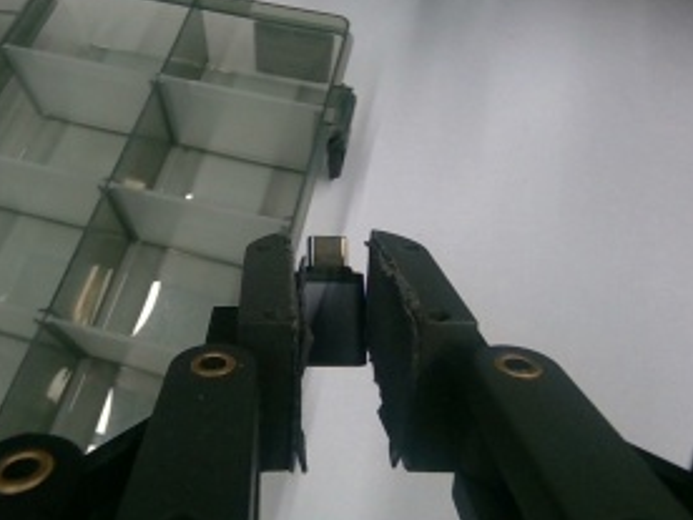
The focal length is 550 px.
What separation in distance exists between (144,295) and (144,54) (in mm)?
120

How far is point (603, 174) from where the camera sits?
25.2 centimetres

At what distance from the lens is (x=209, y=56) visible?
0.799ft

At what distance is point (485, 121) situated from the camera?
25.6 centimetres

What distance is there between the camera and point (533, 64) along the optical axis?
27.4 centimetres

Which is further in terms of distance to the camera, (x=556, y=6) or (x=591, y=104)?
(x=556, y=6)

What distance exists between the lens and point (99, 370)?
0.19 metres

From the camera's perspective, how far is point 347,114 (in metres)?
0.21

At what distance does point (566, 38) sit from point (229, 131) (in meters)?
0.18

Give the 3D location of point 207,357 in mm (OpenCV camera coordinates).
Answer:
(-17, 12, 67)

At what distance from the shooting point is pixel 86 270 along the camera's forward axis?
0.566 feet

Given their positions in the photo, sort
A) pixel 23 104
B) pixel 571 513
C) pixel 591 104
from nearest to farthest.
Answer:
pixel 571 513
pixel 23 104
pixel 591 104

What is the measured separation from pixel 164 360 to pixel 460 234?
0.423 ft

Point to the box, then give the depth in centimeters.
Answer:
(66,194), 18.7 centimeters

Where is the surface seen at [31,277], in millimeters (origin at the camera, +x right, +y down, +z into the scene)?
(-122, 7, 198)

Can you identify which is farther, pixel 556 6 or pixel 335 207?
pixel 556 6

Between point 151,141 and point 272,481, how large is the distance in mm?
131

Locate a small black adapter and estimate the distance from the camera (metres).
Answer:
(330, 307), 0.092 metres

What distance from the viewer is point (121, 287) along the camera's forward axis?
7.89 inches
